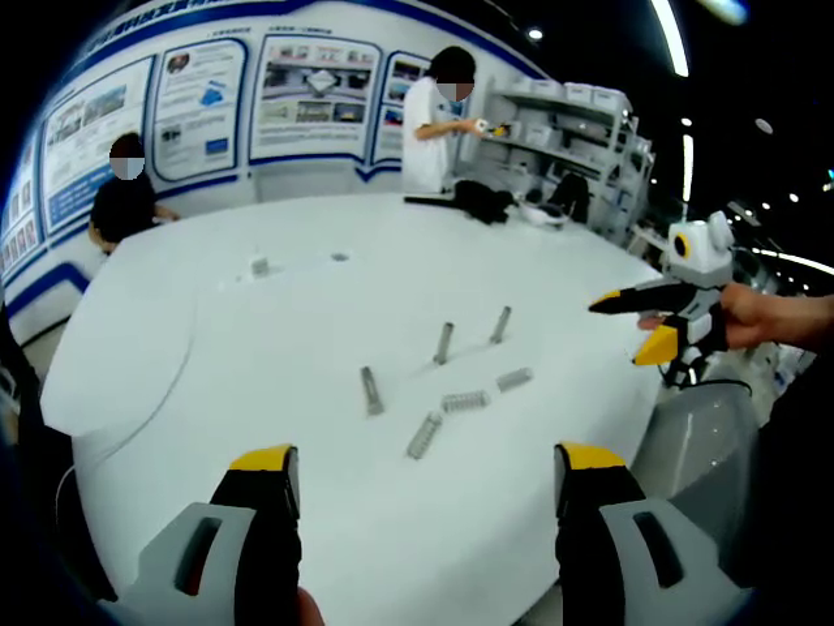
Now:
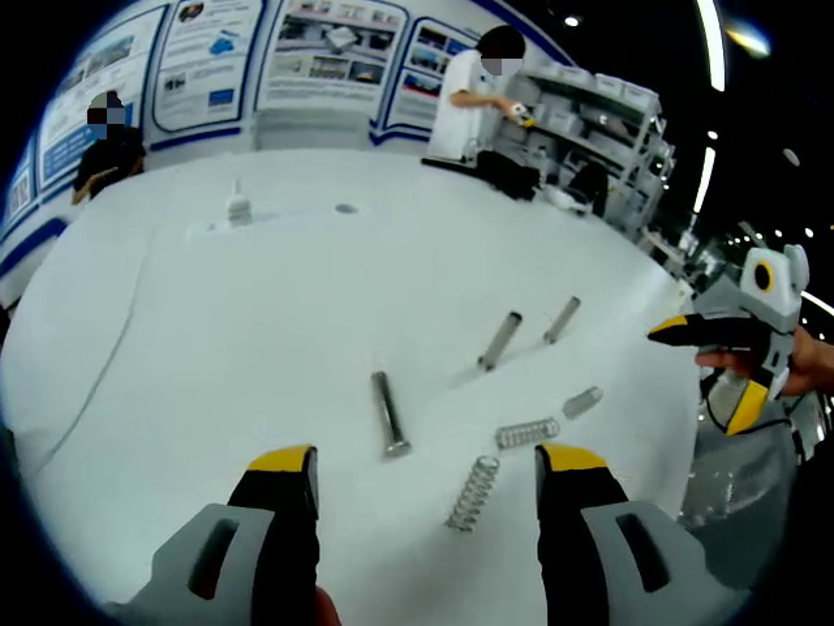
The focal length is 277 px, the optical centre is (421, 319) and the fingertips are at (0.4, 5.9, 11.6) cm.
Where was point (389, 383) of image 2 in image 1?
[371, 373]
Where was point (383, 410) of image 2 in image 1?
[368, 385]
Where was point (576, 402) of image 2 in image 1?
[508, 377]
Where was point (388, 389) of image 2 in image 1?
[371, 376]
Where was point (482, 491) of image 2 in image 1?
[430, 434]
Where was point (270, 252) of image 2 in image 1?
[288, 297]
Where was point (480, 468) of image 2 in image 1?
[429, 422]
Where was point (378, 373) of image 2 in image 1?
[364, 367]
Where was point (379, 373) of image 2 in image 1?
[365, 367]
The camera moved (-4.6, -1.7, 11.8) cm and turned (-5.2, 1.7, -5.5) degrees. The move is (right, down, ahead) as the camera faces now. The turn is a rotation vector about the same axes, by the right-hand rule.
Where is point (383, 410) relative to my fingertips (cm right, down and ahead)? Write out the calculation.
In image 1: (368, 385)
Lens distortion: small
Without the rotation = (368, 385) rotated by (5.2, -1.7, 5.5) degrees = (356, 354)
Disparity in y = 354 - 410 = -56 px
Pixels from centre = 354 - 319 = 35 px
Depth = (focal length * move down - pixels from centre * move ahead) / disparity = (277 * (-1.7) - 35 * 11.8) / (-56) = (-470.9 - 413) / (-56) = -883.9 / (-56) = 15.8 cm
Right of the camera ≈ -2.3 cm
Down from the camera ≈ 5.4 cm
From the fingertips = (right, down, depth) - fingertips = (-2.3, 5.4, 15.8) - (0.4, 5.9, 11.6) = (-2.7, -0.5, 4.2) cm
Between the fingers? no
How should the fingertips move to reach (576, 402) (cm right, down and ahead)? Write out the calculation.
In image 1: (508, 377)
Lens distortion: too large to triangulate
Depth by eye ≈ 21.2 cm
Right of the camera ≈ 13.8 cm
Down from the camera ≈ 7.4 cm
From the fingertips = (right, down, depth) - fingertips = (13.8, 7.4, 21.2) - (0.4, 5.9, 11.6) = (13.4, 1.5, 9.6) cm
Between the fingers? no
